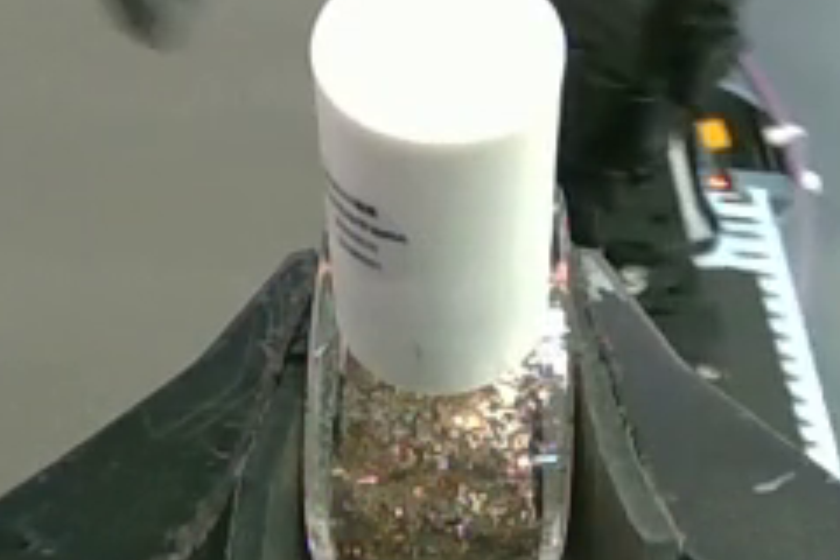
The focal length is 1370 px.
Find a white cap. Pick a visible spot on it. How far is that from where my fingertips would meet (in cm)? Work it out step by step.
Where the fingertips would meet: pixel (442, 283), depth: about 14.9 cm
White cap: pixel (435, 54), depth: about 8.0 cm
Ahead = object depth - fingertip depth = 8.0 - 14.9 = -6.9 cm
Right of the fingertips: about -0.1 cm
Down from the fingertips: about -2.2 cm
Straight-line distance = sqrt(ahead^2 + right^2 + down^2) = sqrt((-6.9)^2 + (-0.1)^2 + (-2.2)^2) = 7.2 cm
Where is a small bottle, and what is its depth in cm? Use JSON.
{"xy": [442, 281], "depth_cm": 8.6}
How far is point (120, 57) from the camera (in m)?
0.644
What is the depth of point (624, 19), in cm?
54.8
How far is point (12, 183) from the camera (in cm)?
58.4
